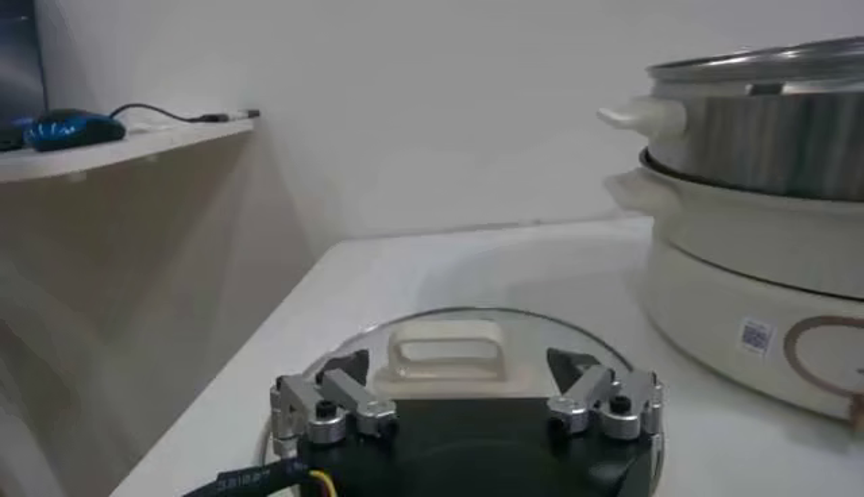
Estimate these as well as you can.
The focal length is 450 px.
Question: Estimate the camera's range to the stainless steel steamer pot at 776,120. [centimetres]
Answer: about 24.0 centimeters

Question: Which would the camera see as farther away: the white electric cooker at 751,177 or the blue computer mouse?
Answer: the blue computer mouse

